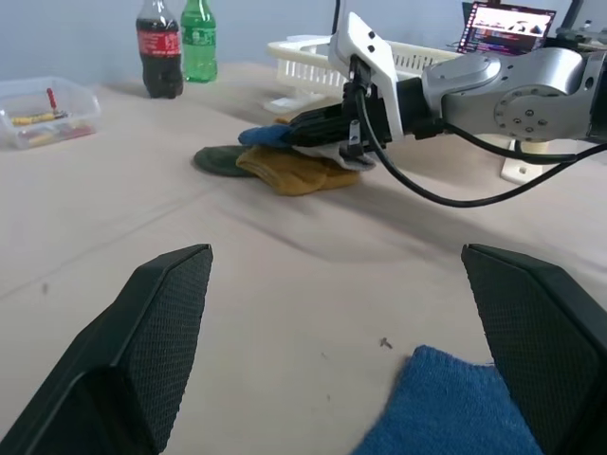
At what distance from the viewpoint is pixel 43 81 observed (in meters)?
0.461

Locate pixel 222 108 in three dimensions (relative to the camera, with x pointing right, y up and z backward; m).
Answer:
(-0.129, 0.191, -0.567)

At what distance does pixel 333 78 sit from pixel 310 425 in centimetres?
40.0

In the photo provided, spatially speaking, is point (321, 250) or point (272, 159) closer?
point (321, 250)

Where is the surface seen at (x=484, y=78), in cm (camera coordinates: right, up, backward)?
(13.3, 11.6, -27.6)

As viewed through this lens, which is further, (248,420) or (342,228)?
(342,228)

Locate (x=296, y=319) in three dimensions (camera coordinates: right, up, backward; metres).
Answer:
(-0.006, -0.053, -0.226)

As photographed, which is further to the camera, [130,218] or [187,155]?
[187,155]

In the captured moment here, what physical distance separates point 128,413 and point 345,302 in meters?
0.189

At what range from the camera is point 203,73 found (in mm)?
670

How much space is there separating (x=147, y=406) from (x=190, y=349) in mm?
23

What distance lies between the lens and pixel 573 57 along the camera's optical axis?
254mm

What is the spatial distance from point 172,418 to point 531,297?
0.075 metres

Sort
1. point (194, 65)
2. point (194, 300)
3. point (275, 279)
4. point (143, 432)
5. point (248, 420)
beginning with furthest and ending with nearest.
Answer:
1. point (194, 65)
2. point (275, 279)
3. point (248, 420)
4. point (194, 300)
5. point (143, 432)

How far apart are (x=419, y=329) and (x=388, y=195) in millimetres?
172

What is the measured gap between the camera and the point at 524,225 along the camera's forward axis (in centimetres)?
34.1

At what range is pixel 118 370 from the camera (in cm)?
5.7

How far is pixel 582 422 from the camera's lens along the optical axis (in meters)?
0.061

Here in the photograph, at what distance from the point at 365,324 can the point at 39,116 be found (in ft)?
1.541

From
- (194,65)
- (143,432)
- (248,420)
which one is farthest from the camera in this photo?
(194,65)

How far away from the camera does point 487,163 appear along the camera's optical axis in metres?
0.466

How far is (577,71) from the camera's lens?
0.252 metres

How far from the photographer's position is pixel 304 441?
165 mm
